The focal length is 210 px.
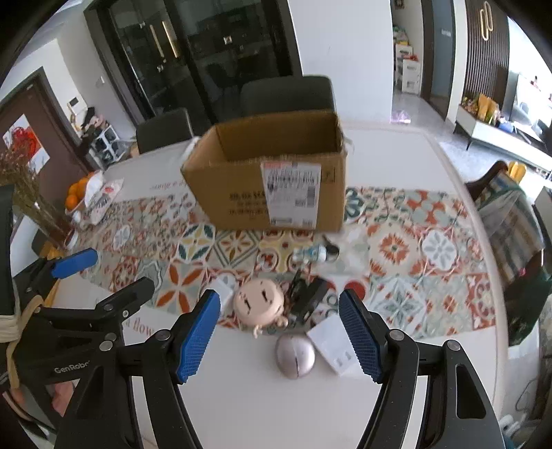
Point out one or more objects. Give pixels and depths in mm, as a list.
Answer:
- white table (396, 152): 430 mm
- dark cap (332, 251): 317 mm
- white shipping label (293, 193): 276 mm

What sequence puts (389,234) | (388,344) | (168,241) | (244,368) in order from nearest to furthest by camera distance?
1. (388,344)
2. (244,368)
3. (389,234)
4. (168,241)

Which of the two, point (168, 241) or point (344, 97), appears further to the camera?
point (344, 97)

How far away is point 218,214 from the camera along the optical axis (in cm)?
34.1

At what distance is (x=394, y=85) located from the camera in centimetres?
246.2

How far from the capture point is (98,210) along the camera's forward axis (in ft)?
1.677

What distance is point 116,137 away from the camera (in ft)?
4.796

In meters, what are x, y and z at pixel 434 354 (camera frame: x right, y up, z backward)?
(0.069, -0.052, -0.065)

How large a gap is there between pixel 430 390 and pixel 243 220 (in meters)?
0.329

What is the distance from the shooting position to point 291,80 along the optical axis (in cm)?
61.3

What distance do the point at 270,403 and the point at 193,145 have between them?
0.725m

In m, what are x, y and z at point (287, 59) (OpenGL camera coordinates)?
(0.050, 1.128, -0.996)

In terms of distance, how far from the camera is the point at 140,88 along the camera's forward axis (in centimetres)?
120.6

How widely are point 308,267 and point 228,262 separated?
133mm

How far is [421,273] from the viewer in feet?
0.882

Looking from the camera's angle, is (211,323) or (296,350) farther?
(296,350)

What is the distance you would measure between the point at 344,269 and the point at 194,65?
165.8 centimetres

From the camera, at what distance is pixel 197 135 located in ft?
5.460
